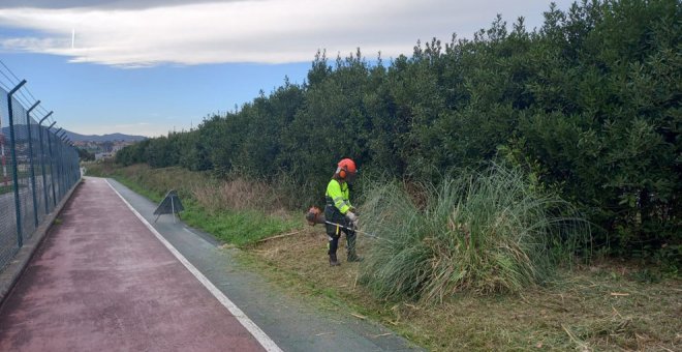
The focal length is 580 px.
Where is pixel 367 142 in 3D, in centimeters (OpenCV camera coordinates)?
(59, -75, 1293)

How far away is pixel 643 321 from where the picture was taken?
17.7 feet

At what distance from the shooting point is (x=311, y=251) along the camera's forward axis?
10.5 m

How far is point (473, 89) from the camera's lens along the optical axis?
9.24 metres

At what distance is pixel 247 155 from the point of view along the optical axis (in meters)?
19.9

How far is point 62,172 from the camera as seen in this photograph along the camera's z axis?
24.0 m

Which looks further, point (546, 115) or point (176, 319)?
point (546, 115)

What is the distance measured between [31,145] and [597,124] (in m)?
11.2

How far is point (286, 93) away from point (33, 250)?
373 inches

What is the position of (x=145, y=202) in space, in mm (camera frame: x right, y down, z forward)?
(-7976, 1073, 23672)

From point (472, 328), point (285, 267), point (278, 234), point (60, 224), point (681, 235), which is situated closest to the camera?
point (472, 328)

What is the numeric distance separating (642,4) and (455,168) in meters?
3.51

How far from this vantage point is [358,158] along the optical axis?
44.1 feet

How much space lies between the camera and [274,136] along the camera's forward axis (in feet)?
61.7

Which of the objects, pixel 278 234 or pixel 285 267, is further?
pixel 278 234

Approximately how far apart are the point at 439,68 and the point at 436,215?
481cm

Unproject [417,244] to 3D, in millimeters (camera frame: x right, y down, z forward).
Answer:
(941, 840, 7105)

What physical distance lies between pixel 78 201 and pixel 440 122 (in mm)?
18978

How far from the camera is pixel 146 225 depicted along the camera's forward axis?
15266mm

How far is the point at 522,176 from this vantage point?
7777 mm

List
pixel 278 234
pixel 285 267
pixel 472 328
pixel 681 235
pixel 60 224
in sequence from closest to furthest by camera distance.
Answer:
pixel 472 328 → pixel 681 235 → pixel 285 267 → pixel 278 234 → pixel 60 224

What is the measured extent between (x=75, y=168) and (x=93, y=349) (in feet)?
124
